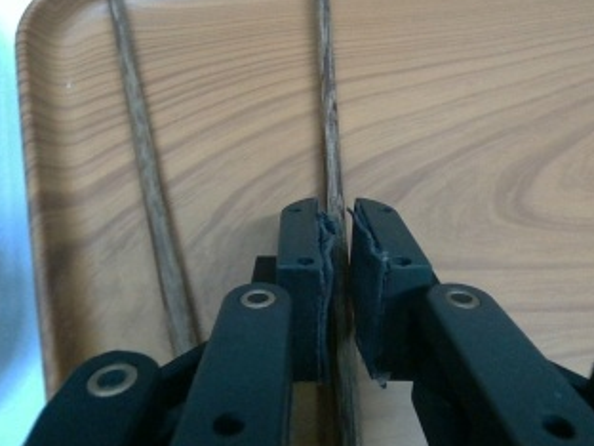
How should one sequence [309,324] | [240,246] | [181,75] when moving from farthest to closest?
[181,75] → [240,246] → [309,324]

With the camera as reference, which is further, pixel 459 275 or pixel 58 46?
pixel 58 46

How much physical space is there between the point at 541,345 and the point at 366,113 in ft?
0.270

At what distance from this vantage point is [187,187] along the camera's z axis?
0.117m

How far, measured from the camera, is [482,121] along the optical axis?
0.439 ft

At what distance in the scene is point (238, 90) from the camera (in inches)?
5.20

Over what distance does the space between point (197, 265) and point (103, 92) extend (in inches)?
2.60

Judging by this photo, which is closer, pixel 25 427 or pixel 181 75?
pixel 25 427

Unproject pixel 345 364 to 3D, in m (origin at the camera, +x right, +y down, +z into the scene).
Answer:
(0.010, 0.030, 0.088)

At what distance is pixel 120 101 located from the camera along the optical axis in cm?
12.8

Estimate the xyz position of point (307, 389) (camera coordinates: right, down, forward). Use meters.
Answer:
(0.002, 0.035, 0.085)

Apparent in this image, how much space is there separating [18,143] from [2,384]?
68 mm

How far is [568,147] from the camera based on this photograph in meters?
0.132

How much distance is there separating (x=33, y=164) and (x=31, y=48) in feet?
0.146

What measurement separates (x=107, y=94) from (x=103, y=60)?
0.015m

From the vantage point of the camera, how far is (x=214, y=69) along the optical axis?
0.444ft

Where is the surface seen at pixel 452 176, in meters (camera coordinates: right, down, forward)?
(0.047, -0.014, 0.124)

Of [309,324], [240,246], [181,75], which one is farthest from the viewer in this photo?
[181,75]

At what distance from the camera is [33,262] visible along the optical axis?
3.83 inches

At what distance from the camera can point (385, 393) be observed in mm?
91

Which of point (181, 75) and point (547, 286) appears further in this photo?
point (181, 75)

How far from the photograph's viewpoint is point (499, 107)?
137 millimetres

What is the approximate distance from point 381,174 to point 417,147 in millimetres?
16
